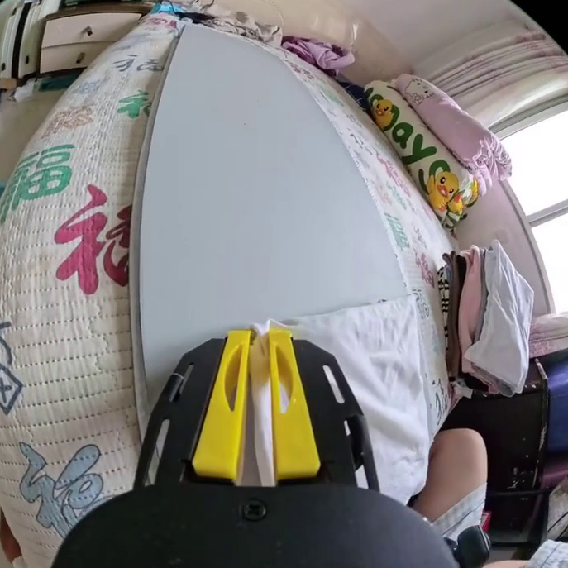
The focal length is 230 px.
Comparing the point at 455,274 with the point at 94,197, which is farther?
the point at 455,274

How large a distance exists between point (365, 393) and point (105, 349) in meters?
0.245

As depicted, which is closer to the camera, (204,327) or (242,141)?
(204,327)

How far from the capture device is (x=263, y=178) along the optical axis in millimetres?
285

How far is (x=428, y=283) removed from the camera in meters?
0.593

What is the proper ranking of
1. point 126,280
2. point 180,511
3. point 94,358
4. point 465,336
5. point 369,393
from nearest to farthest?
1. point 180,511
2. point 94,358
3. point 126,280
4. point 369,393
5. point 465,336

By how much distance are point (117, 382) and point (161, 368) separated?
3.6 cm

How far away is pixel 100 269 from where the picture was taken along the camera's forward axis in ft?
0.493

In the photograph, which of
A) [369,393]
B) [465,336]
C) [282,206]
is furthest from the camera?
[465,336]

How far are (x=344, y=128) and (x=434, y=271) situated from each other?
0.550 meters

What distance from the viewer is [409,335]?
28.8cm

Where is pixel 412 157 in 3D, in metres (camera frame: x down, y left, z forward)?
(-0.726, -0.720, 1.112)

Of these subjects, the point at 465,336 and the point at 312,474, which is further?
the point at 465,336

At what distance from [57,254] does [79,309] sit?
2.19 inches

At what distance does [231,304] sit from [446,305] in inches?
27.34

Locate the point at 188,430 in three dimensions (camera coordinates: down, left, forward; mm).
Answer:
(46, 30, 60)

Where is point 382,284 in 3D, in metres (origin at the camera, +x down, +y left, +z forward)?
(-0.003, -0.160, 0.365)

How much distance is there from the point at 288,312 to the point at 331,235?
0.499ft

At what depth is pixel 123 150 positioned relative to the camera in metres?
0.206

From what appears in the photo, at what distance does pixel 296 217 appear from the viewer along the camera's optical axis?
290mm

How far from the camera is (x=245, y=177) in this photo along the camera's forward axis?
26.6 centimetres

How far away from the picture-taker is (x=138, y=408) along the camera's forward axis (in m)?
0.121

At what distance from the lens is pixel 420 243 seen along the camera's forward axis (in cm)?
66.7
